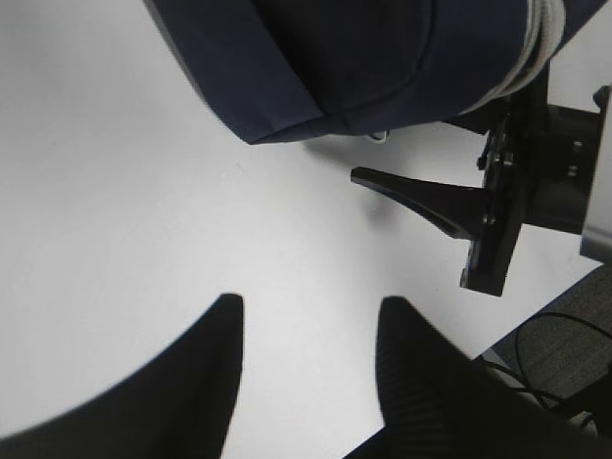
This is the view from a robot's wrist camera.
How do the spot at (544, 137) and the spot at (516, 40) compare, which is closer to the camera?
The spot at (516, 40).
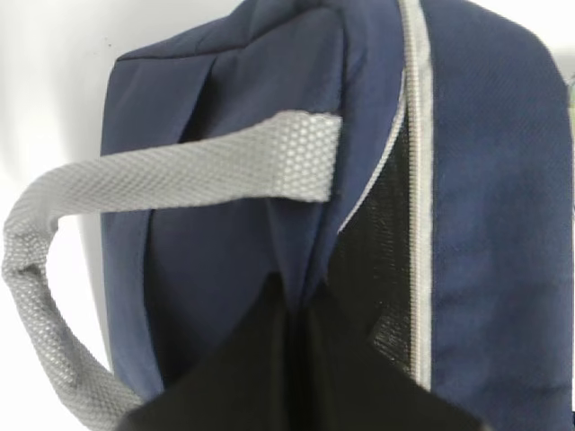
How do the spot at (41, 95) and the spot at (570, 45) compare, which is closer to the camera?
The spot at (41, 95).
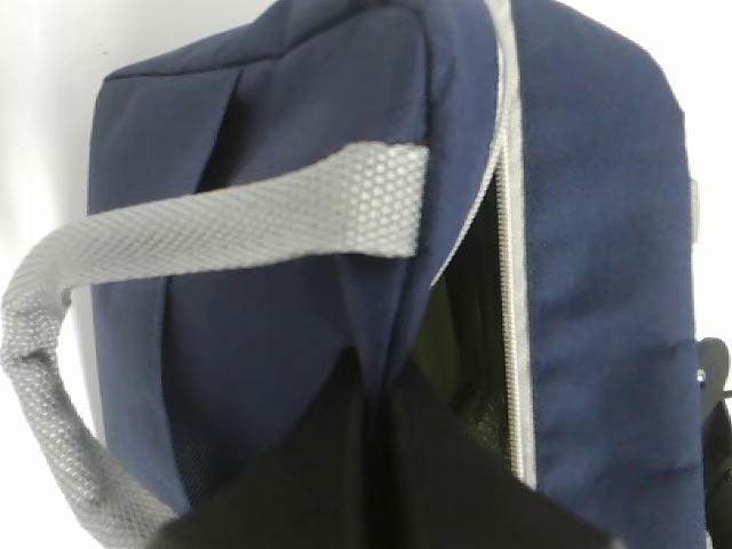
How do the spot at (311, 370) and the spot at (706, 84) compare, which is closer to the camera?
The spot at (311, 370).
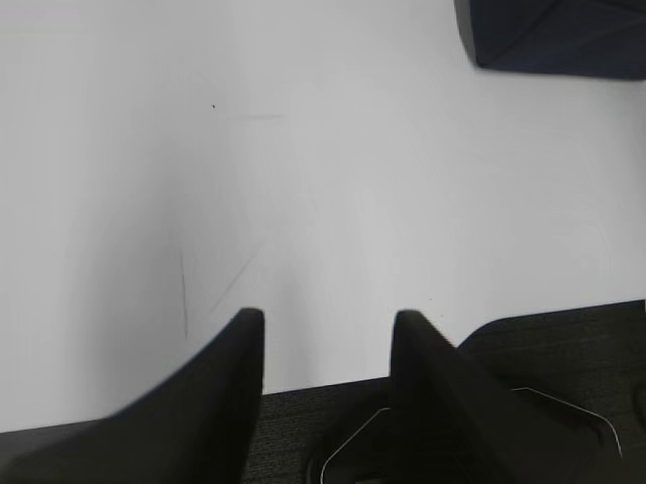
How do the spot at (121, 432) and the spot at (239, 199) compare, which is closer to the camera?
The spot at (121, 432).
